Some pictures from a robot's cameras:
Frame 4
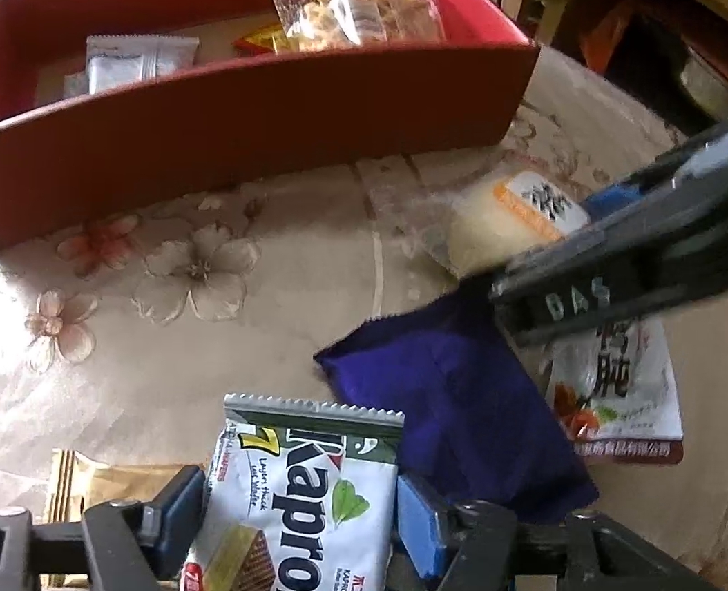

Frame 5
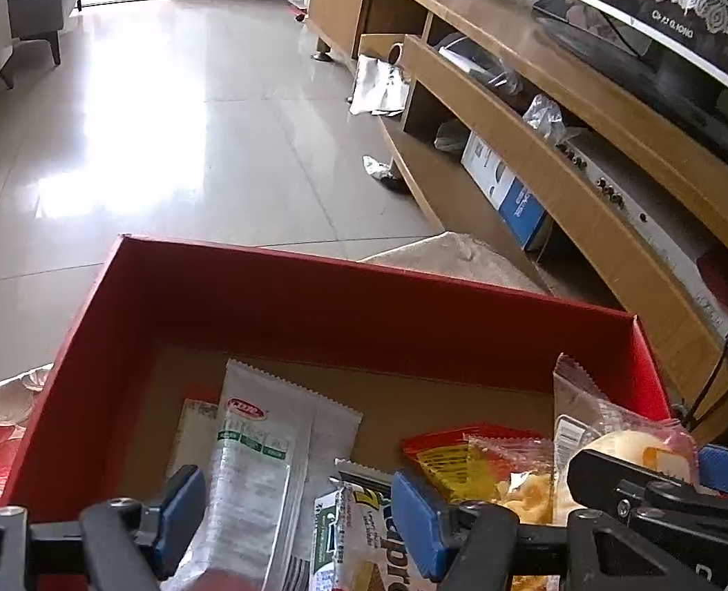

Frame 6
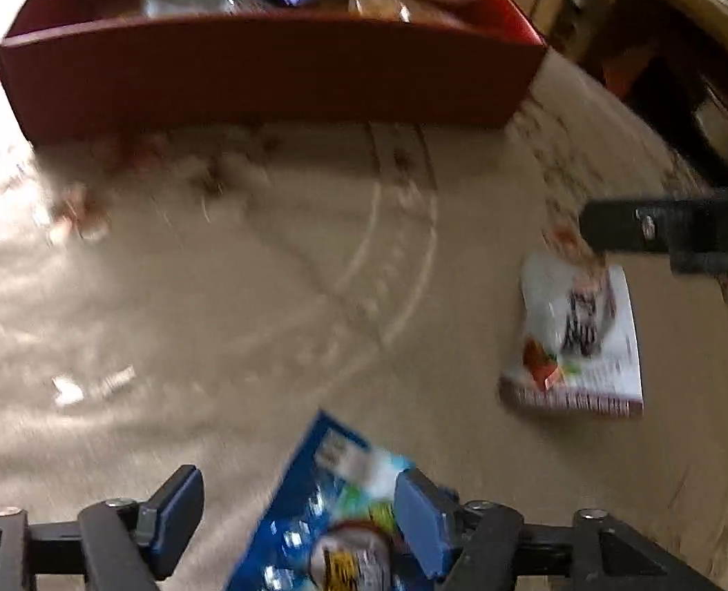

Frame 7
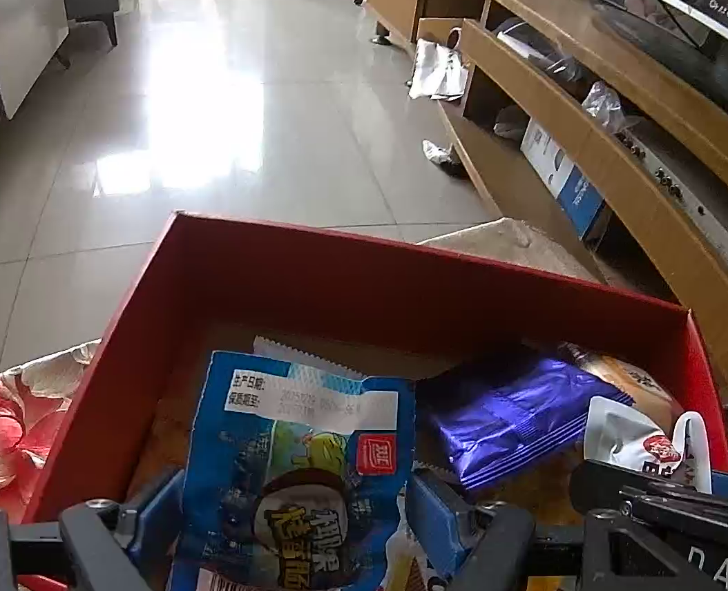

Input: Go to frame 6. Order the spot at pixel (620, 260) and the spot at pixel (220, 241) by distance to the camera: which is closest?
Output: the spot at pixel (220, 241)
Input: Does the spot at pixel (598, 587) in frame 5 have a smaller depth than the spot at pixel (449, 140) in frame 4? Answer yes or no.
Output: yes
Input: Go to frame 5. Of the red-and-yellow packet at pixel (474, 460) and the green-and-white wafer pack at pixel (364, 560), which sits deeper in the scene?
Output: the red-and-yellow packet
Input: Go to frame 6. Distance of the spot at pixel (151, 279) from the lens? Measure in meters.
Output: 0.201 m
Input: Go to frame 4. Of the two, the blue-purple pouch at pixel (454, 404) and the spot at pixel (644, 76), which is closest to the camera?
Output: the blue-purple pouch at pixel (454, 404)
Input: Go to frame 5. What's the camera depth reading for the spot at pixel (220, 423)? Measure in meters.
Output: 0.211 m
